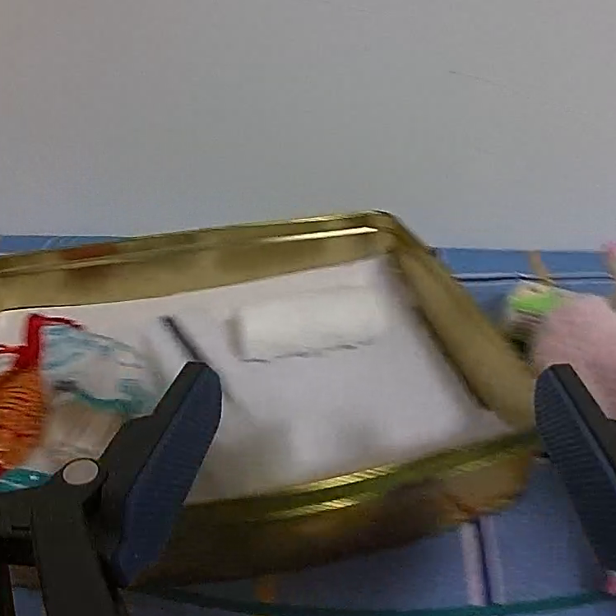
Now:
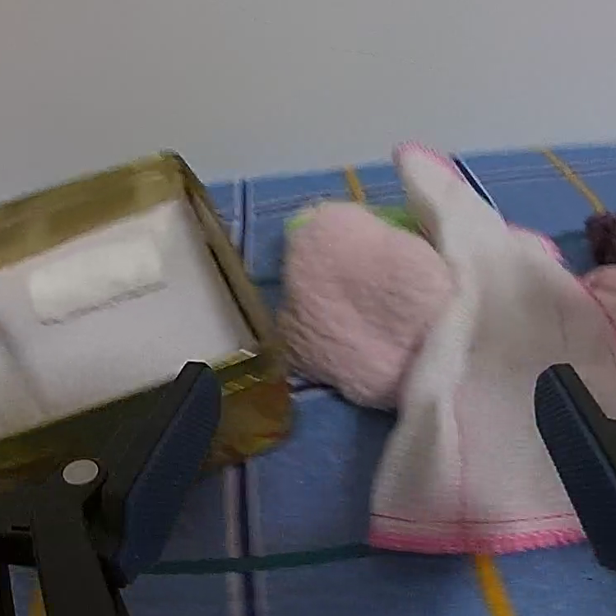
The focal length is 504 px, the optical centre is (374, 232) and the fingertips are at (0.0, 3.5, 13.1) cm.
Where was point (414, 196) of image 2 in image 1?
out of view
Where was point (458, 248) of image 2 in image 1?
out of view
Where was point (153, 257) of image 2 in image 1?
[375, 315]
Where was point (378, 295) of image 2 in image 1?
out of view
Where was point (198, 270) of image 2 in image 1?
[411, 332]
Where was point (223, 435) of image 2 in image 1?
[461, 493]
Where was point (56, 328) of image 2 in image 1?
[258, 368]
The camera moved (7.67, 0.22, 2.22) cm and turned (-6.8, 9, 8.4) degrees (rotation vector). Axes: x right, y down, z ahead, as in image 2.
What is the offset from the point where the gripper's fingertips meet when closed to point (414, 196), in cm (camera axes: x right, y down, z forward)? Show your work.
Same point in image 1: out of view, so can't triangulate
Estimated depth ≈ 22.5 cm
Right of the camera = (x − centre x) × depth / focal length = (414 − 374) × 22.5 / 504 = 1.8 cm
Down from the camera = (y − centre y) × depth / focal length = (196 − 232) × 22.5 / 504 = -1.6 cm
Offset = (right, down, depth) − fingertips = (1.8, -1.6, 22.5) − (0.0, 3.5, 13.1) = (1.8, -5.1, 9.4) cm
If I closed now, would that point be between the fingertips? no
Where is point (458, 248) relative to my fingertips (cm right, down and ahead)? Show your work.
Same point in image 1: out of view, so can't triangulate
Estimated depth ≈ 20.0 cm
Right of the camera = (x − centre x) × depth / focal length = (458 − 374) × 20.0 / 504 = 3.3 cm
Down from the camera = (y − centre y) × depth / focal length = (248 − 232) × 20.0 / 504 = 0.6 cm
Offset = (right, down, depth) − fingertips = (3.3, 0.6, 20.0) − (0.0, 3.5, 13.1) = (3.3, -2.9, 6.9) cm
If I closed now, would that point be between the fingertips? no
